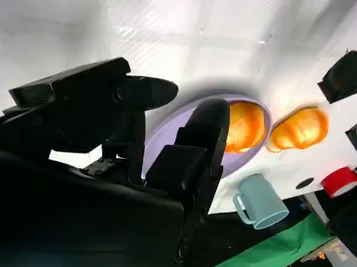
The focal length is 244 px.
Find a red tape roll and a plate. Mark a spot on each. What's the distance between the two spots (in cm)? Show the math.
Red tape roll: at (340, 180), depth ~ 67.8 cm
Plate: at (170, 132), depth ~ 32.4 cm
Difference across the image ~ 46.4 cm
Depth difference = 67.8 - 32.4 = 35.4 cm
Distance = sqrt(difference across the image**2 + depth difference**2) = sqrt(46.4**2 + 35.4**2) = 58.4 cm
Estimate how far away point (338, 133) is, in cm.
50.5
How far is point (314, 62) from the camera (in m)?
0.314
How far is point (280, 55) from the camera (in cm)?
28.7
